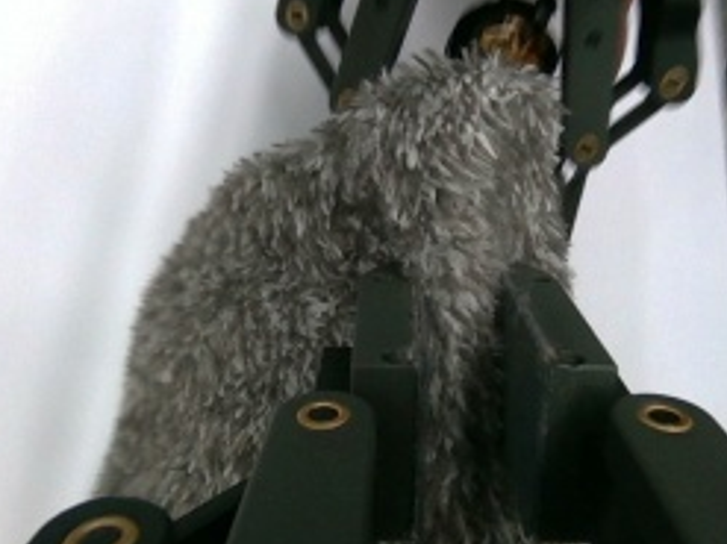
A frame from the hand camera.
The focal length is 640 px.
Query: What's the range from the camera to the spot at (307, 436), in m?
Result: About 0.068 meters.
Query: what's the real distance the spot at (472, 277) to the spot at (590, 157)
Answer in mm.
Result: About 67 millimeters.
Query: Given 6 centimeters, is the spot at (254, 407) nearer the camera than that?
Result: No.
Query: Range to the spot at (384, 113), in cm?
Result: About 10.5 centimeters.
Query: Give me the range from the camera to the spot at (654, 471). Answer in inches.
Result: About 2.3 inches.
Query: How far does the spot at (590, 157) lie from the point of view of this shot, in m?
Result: About 0.143 meters.
